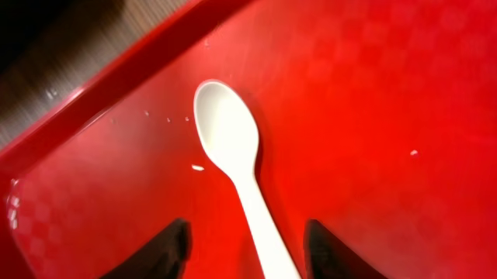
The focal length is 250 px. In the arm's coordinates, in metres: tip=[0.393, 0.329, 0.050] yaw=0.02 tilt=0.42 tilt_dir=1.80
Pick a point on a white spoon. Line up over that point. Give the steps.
White spoon: at (227, 127)
Going straight down, the gripper lands at: (254, 198)
Error right in the picture ≈ -0.015 m
Error up in the picture ≈ 0.040 m
Picture right, in the arm's axes = (cos(yaw), sin(yaw)) = (cos(0.02), sin(0.02)) = (1.000, 0.020)
Picture up, in the arm's axes = (-sin(yaw), cos(yaw)) = (-0.020, 1.000)
Move = error right × picture right + error up × picture up = -0.015 × (1.000, 0.020) + 0.040 × (-0.020, 1.000) = (-0.016, 0.040) m
Target = tip + move = (0.393, 0.329) + (-0.016, 0.040) = (0.377, 0.369) m
Distance to move = √((-0.016)² + 0.040²) = 0.043 m
Already lined up (within 0.02 m)? 0.043 ≥ 0.02, so no
